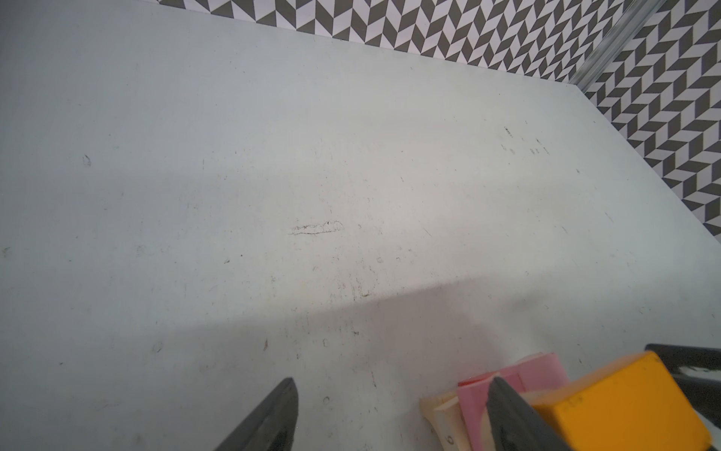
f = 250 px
Next: pixel (121, 411) or pixel (144, 153), which is closer to the camera? Reply in plain English.
That's pixel (121, 411).

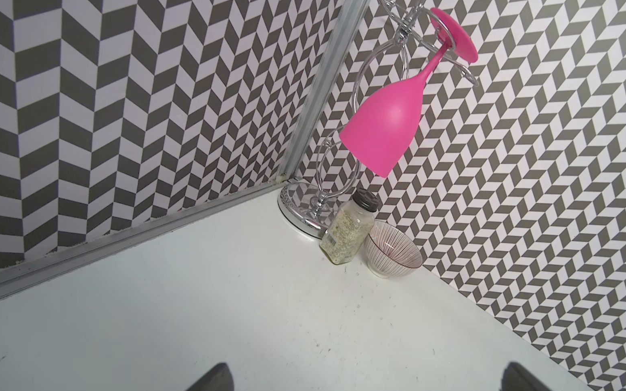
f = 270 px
Next: pixel (131, 290) or pixel (566, 168), which is closer to the camera? Reply in plain English.
That's pixel (131, 290).

